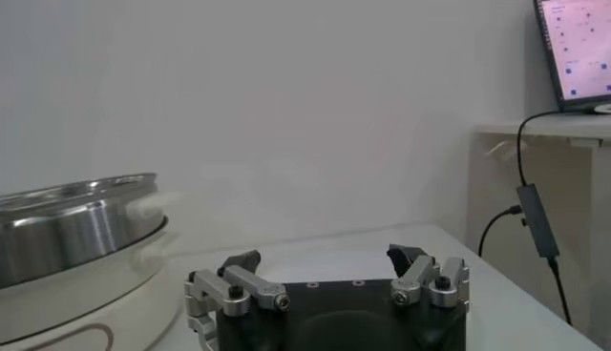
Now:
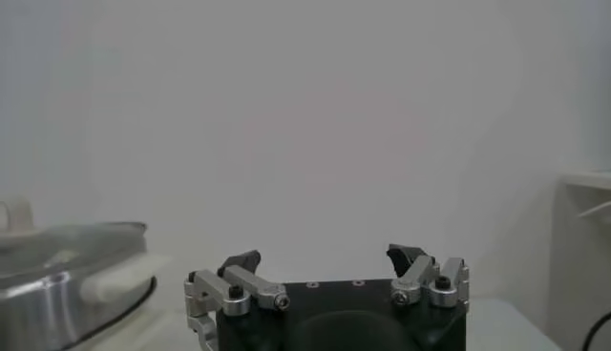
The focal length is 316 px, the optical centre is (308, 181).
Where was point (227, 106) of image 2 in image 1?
[200, 74]
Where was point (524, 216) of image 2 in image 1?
[446, 159]
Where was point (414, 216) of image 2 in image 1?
[362, 163]
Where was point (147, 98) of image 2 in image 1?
[124, 68]
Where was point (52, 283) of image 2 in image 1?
[94, 207]
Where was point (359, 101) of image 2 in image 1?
[314, 68]
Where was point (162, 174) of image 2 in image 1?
[144, 137]
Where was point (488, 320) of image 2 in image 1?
[418, 237]
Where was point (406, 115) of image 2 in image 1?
[353, 79]
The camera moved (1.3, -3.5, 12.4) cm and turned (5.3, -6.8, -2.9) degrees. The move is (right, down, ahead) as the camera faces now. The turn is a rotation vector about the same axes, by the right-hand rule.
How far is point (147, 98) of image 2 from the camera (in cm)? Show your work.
In image 1: (124, 68)
Lens distortion: small
Corrected for the turn = (124, 68) rotated by (-5.3, 6.8, 2.9) degrees = (180, 98)
Shift in x = 180 − 147 = 33 px
Pixels from centre = 180 − 308 = -128 px
Depth = (focal length × move right − pixels from centre × move ahead) / shift = (316 × 1.3 − (-128) × 12.4) / 33 = (410.8 − (-1587.2)) / 33 = 1998 / 33 = 60.5 cm
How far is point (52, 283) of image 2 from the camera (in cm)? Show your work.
In image 1: (94, 207)
Lens distortion: small
Corrected for the turn = (94, 207) rotated by (-5.3, 6.8, 2.9) degrees = (141, 225)
Shift in x = 141 − 52 = 89 px
Pixels from centre = 141 − 308 = -167 px
Depth = (focal length × move right − pixels from centre × move ahead) / shift = (316 × 1.3 − (-167) × 12.4) / 89 = (410.8 − (-2070.8)) / 89 = 2481.6 / 89 = 27.9 cm
